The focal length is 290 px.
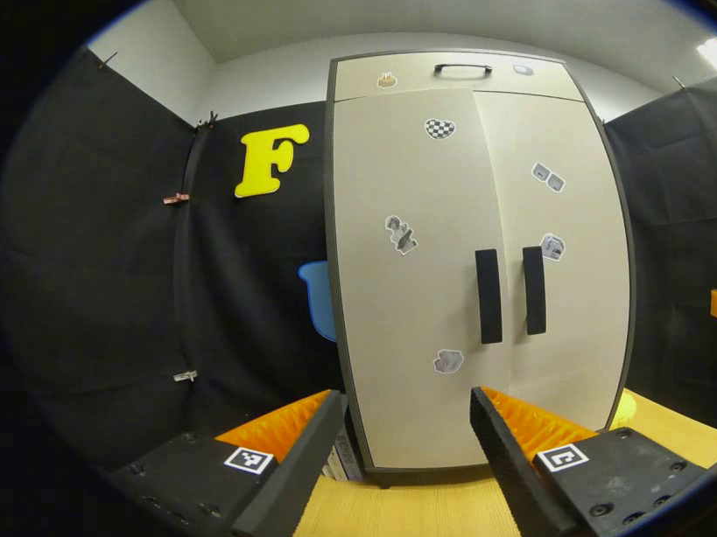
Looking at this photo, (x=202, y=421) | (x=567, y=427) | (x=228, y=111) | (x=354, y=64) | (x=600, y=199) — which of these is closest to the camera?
(x=567, y=427)

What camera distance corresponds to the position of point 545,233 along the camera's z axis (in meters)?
0.36

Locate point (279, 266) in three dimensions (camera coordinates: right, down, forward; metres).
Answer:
(-0.265, -0.007, 0.914)

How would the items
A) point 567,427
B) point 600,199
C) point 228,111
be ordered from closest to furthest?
point 567,427 → point 600,199 → point 228,111

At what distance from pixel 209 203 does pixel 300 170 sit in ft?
1.20

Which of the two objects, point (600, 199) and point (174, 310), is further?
point (174, 310)

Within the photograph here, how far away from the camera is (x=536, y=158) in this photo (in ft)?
1.21

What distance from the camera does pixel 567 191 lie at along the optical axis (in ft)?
1.17

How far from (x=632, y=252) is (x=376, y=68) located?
0.66 meters

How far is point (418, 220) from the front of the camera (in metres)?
0.39

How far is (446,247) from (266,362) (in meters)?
0.79

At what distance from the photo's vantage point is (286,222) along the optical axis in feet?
3.03

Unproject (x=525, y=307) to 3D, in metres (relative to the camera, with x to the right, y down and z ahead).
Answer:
(0.249, 0.069, 0.364)

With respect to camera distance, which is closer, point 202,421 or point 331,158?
point 331,158

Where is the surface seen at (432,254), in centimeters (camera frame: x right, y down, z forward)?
(10.4, -2.3, 38.7)

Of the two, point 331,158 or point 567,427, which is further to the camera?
point 331,158

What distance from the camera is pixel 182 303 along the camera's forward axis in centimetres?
82.9

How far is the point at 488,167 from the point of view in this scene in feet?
1.18

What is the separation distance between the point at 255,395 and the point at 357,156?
3.121 ft

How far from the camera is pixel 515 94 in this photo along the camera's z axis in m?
0.38

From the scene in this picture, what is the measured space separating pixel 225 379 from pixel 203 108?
4.300 ft

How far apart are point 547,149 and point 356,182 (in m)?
0.34

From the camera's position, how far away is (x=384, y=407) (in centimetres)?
41.0
